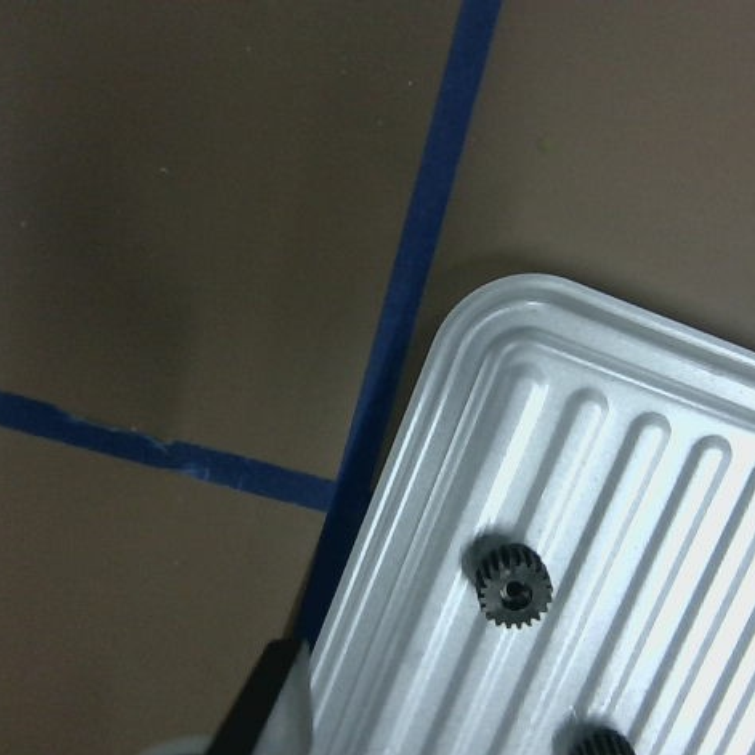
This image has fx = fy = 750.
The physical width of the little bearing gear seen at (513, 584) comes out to 0.8 inches.
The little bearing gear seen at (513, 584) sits 8.5 inches from the camera.
